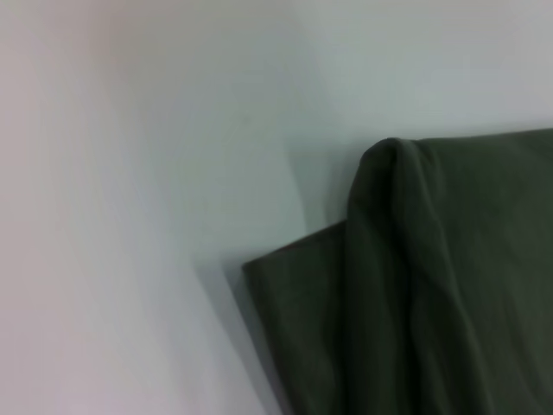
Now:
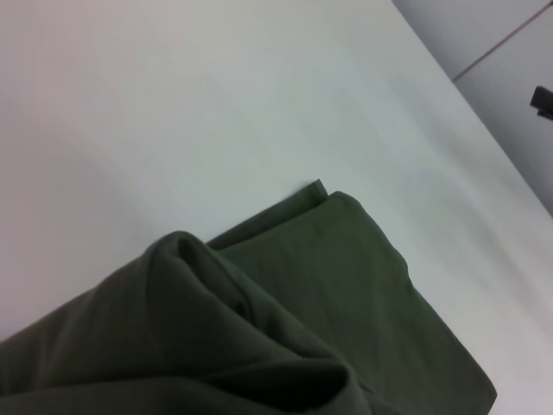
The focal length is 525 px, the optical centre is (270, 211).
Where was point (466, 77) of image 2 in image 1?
out of view
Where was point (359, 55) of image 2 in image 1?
out of view
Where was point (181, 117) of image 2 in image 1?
[519, 0]
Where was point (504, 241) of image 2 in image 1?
out of view
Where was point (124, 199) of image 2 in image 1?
[471, 57]
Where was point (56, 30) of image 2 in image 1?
out of view
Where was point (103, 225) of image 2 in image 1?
[454, 73]
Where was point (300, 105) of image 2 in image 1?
out of view
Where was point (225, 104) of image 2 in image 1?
out of view
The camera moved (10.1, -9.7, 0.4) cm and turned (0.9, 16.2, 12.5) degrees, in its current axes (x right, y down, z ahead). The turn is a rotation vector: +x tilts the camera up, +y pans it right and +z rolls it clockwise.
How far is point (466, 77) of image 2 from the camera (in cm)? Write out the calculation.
Match in image 1: out of view, so can't triangulate
Estimated depth: about 85.4 cm
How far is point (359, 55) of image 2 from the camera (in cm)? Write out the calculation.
Match in image 1: out of view, so can't triangulate
Estimated depth: about 67.4 cm
